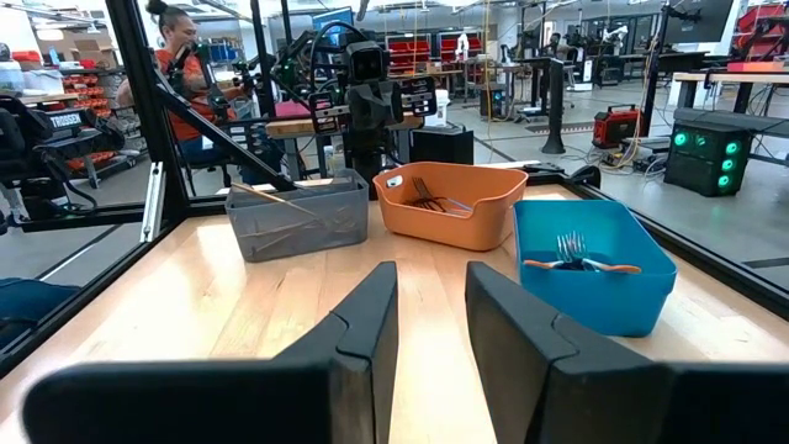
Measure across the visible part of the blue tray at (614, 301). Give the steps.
Actual size ~ 12.8 cm
Edge pixels: (520, 268), (676, 268)
Size in the image = 676 - 520 = 156 px
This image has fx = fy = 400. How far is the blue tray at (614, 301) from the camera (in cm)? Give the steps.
Distance from the camera = focal length * actual size / size in the image = 400 * 12.8 / 156 = 32.8 cm
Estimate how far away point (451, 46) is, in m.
4.31
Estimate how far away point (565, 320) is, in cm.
7.2
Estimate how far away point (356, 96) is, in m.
0.54
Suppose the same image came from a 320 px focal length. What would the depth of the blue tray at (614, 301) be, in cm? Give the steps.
Distance from the camera = focal length * actual size / size in the image = 320 * 12.8 / 156 = 26.3 cm
